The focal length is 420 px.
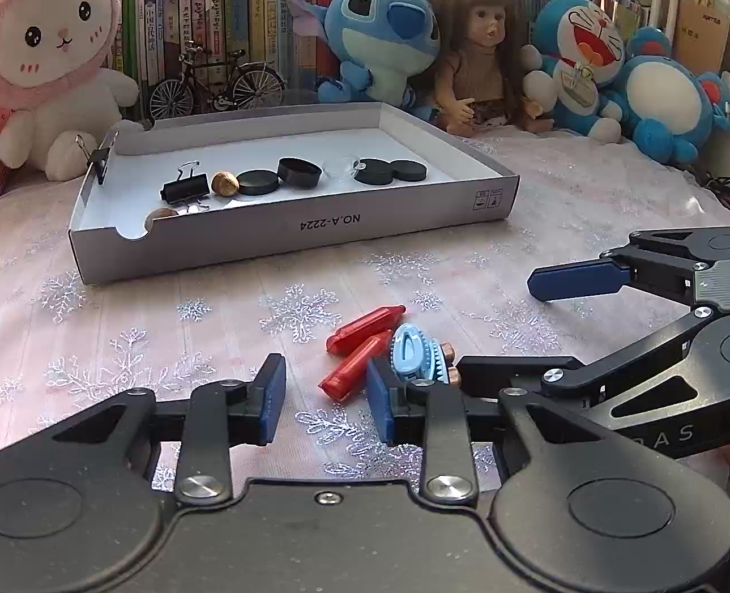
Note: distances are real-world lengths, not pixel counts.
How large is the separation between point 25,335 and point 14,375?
0.093 feet

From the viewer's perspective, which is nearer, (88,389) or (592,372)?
(592,372)

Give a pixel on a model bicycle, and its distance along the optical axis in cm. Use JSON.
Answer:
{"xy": [218, 81], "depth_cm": 46.5}

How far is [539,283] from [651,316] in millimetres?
95

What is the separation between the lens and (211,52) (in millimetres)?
455

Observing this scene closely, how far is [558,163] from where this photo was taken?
17.22 inches

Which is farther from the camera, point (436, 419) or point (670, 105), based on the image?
point (670, 105)

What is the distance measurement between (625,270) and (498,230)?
117 mm

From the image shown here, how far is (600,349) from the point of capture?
0.209m

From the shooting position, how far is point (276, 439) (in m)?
0.153

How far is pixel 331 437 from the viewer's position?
157 millimetres

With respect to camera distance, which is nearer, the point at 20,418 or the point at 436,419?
the point at 436,419

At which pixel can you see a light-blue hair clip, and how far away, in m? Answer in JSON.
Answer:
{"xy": [413, 353], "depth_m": 0.176}

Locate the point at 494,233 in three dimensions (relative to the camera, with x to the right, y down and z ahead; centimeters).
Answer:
(9.5, -4.5, 29.5)

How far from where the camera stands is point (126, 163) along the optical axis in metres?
0.337

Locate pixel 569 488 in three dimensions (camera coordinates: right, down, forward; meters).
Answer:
(0.034, 0.032, 0.059)

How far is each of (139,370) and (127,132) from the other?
0.978ft

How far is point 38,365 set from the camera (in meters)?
0.155

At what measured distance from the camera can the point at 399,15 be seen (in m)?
0.394

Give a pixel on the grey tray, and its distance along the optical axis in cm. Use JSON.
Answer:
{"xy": [320, 228], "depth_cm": 24.4}
